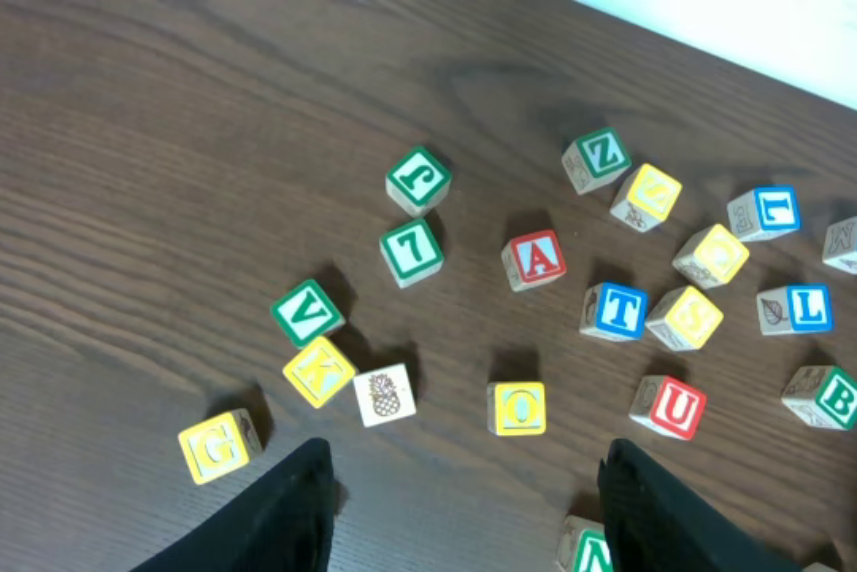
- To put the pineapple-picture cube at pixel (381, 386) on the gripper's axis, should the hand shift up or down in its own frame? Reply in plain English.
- To aim directly at the pineapple-picture cube at pixel (381, 386), the end effector must shift, in its own frame, down.
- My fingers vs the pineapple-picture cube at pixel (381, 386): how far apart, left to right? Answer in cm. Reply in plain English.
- The lateral offset of the pineapple-picture cube at pixel (381, 386) from the gripper fingertips is 4.6 centimetres to the left.
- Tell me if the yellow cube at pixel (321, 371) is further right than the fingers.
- Nope
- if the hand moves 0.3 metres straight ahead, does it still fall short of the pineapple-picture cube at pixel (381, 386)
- Nope
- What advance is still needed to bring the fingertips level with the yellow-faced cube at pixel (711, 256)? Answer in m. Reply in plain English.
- Projected onto the approach axis, the distance from the fingertips to the yellow-faced cube at pixel (711, 256) comes to 0.238 metres.
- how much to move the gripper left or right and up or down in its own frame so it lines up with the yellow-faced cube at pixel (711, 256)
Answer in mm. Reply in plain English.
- The in-plane displacement from the gripper axis to the yellow-faced cube at pixel (711, 256) amounts to 161 millimetres to the right and 57 millimetres down.
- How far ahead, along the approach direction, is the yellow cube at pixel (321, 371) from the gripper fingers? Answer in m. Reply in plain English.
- The forward distance from the fingertips along the approach axis to the yellow cube at pixel (321, 371) is 0.170 metres.
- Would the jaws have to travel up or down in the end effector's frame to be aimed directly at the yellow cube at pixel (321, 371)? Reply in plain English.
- In the gripper's frame, pointing straight at the yellow cube at pixel (321, 371) requires the gripper to move down.
